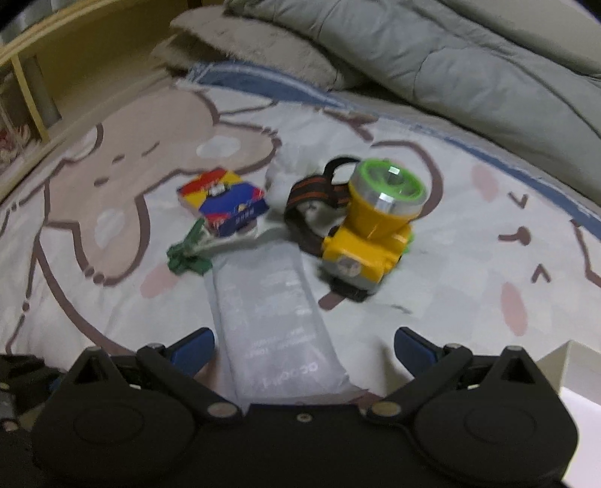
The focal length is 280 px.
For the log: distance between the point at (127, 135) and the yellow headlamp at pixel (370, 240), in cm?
41.2 centimeters
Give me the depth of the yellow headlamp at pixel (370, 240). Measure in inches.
7.4 inches
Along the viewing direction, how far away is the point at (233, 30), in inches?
15.2 inches
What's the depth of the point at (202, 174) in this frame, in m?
0.282 meters
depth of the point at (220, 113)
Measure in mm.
366 millimeters
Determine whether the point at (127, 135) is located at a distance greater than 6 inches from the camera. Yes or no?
yes
